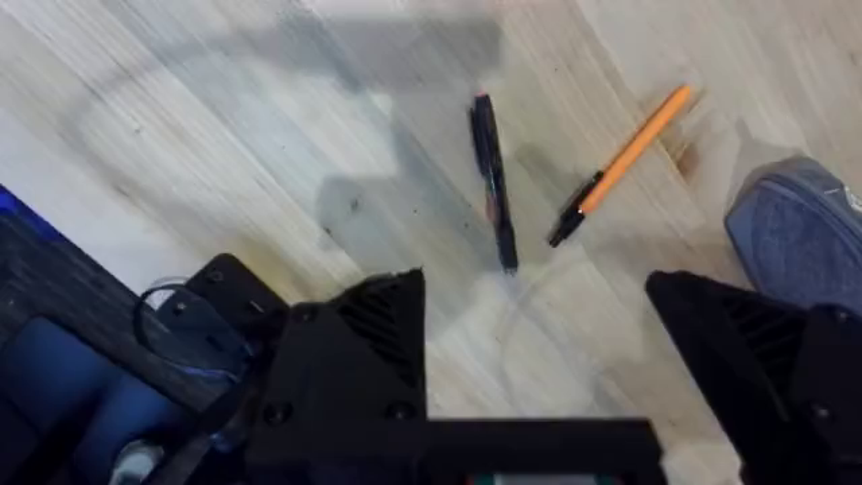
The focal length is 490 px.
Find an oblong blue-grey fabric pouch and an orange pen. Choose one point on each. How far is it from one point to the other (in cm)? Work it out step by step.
Oblong blue-grey fabric pouch: pixel (795, 216), depth ≈ 33.8 cm
Orange pen: pixel (594, 190), depth ≈ 35.9 cm
Offset in the image plane ≈ 13.3 cm
Depth offset = 35.9 − 33.8 = 2.1 cm
Total distance = √(offset in the image plane² + depth offset²) = √(13.3² + 2.1²) = 13.5 cm
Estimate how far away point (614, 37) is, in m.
0.334
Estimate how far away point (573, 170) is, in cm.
36.0
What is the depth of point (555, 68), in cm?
33.5
